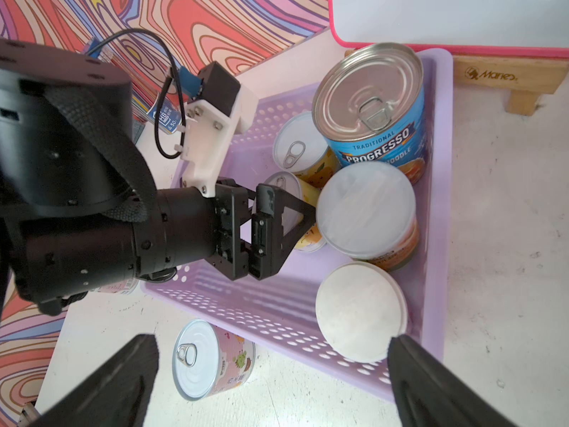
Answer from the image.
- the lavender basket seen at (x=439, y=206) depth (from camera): 171 mm
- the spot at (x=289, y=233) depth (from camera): 215 mm
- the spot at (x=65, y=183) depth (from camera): 109 mm
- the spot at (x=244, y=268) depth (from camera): 186 mm
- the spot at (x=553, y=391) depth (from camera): 175 mm
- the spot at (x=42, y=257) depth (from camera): 121 mm
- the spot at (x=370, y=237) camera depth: 186 mm
